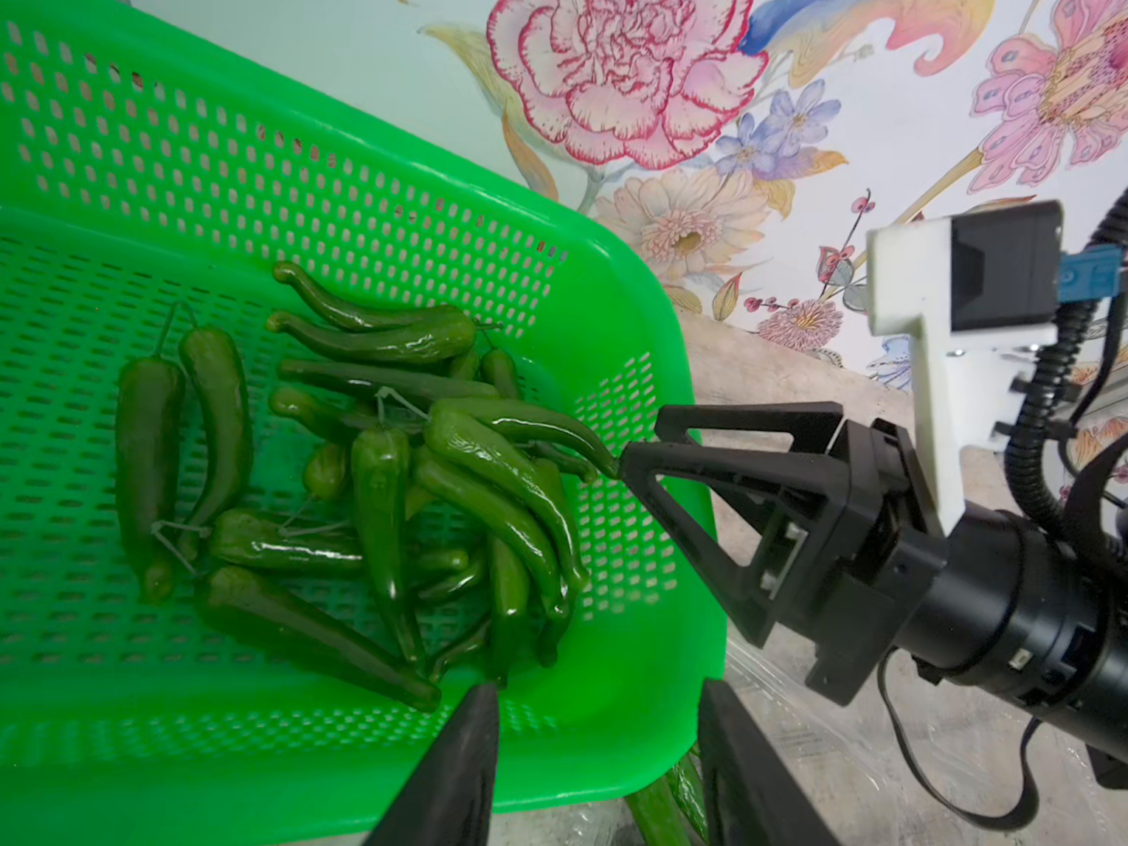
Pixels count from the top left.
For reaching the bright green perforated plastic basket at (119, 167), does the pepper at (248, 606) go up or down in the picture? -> Up
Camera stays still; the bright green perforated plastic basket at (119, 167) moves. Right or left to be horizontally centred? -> Right
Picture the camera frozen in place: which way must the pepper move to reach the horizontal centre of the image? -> Right
